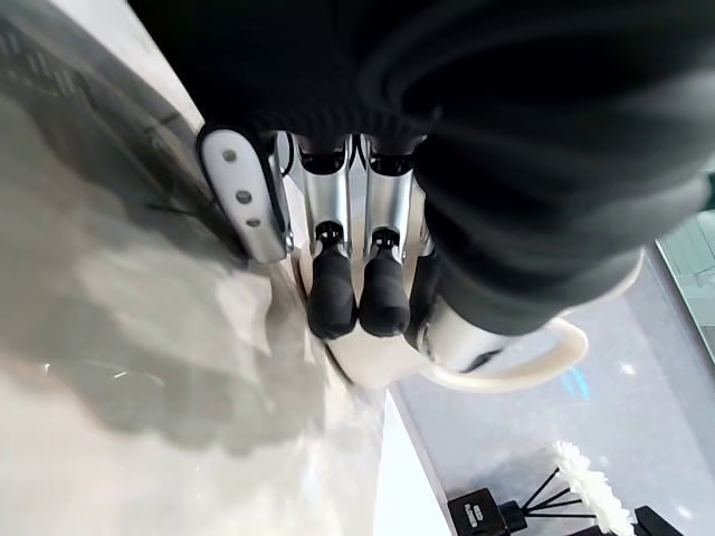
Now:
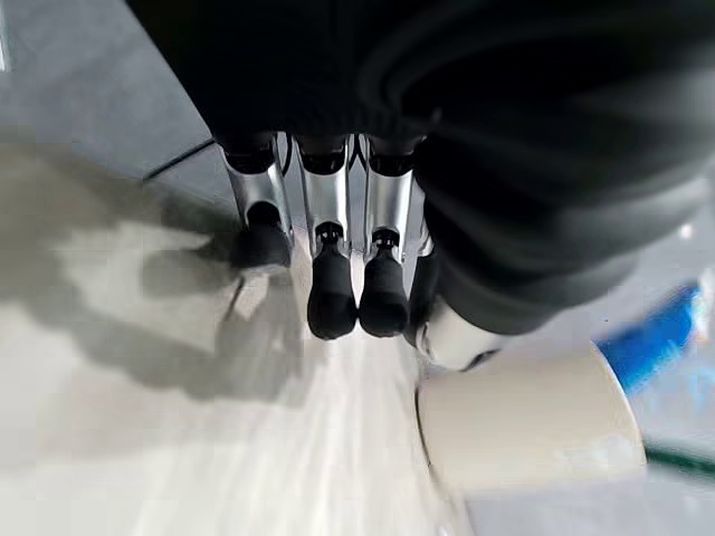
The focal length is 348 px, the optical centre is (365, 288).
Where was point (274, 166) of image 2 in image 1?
on the gripper
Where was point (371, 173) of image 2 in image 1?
on the gripper
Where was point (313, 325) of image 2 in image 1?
on the gripper
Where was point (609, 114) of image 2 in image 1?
on the gripper
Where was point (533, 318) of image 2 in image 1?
on the gripper
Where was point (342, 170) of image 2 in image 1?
on the gripper
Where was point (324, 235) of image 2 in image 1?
on the gripper
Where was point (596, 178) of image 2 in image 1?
on the gripper
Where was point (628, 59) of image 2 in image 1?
on the gripper
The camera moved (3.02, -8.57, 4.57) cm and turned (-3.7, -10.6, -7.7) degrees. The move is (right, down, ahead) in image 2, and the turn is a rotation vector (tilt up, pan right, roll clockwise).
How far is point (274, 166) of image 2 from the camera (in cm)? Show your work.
In image 1: it moves with the camera, so can't triangulate
Depth by eye ≈ 11.6 cm
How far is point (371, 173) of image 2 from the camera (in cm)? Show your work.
In image 1: it moves with the camera, so can't triangulate
Depth by eye ≈ 12.8 cm
